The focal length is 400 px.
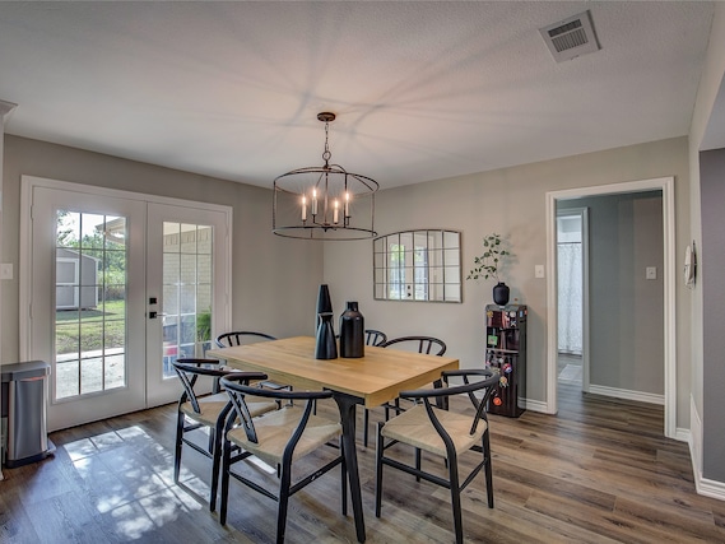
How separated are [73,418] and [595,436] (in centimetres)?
426

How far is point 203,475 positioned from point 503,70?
9.74ft

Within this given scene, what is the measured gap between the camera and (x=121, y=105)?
2.50m

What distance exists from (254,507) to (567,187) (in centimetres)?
350

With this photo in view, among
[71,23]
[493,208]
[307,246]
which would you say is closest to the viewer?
[71,23]

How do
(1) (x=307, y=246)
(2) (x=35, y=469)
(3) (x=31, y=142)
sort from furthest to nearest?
(1) (x=307, y=246) > (3) (x=31, y=142) > (2) (x=35, y=469)

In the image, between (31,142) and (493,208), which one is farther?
(493,208)

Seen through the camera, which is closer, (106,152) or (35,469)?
(35,469)

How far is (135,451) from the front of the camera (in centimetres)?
285

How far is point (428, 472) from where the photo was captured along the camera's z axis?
258 cm

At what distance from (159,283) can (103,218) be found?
0.75 m

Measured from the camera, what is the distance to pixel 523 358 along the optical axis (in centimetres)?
375

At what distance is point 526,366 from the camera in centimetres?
385

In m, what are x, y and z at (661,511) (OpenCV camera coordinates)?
(1.62, 1.30, 2.19)

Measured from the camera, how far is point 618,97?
247 centimetres

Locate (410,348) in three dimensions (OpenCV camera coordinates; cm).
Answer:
(56, 89, 467)

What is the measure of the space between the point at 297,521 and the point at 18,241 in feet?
9.59

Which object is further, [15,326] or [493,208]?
[493,208]

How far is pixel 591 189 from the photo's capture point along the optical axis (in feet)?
11.5

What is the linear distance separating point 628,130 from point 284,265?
3.72 metres

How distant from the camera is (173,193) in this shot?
3955mm

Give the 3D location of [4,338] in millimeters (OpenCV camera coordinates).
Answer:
(-2692, 497, 2971)

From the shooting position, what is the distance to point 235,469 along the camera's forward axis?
262 cm
